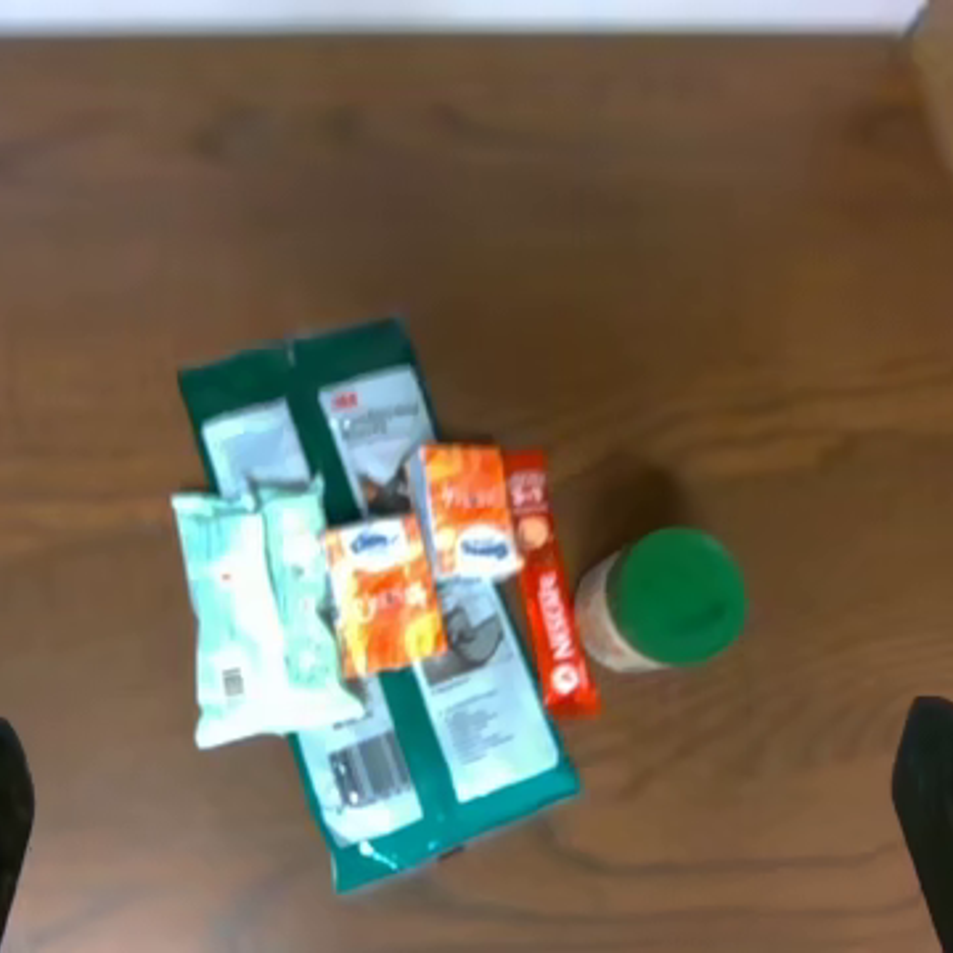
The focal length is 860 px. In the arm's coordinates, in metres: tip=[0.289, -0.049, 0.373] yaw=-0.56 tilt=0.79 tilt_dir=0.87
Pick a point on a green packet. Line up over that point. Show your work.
Green packet: at (432, 769)
Spot straight below the gripper: (345, 783)
Error right in the picture ≈ 0.046 m
Error up in the picture ≈ 0.008 m
Picture right, in the arm's axes = (cos(yaw), sin(yaw)) = (cos(-0.56), sin(-0.56)) = (0.847, -0.531)
Picture up, in the arm's axes = (-sin(yaw), cos(yaw)) = (0.531, 0.847)
Move = error right × picture right + error up × picture up = 0.046 × (0.847, -0.531) + 0.008 × (0.531, 0.847) = (0.043, -0.018) m
New position = tip + move = (0.289, -0.049) + (0.043, -0.018) = (0.332, -0.067) m
Distance to move = √(0.043² + (-0.018)²) = 0.047 m
Lined up before moving (within 0.02 m)? 0.047 ≥ 0.02, so no
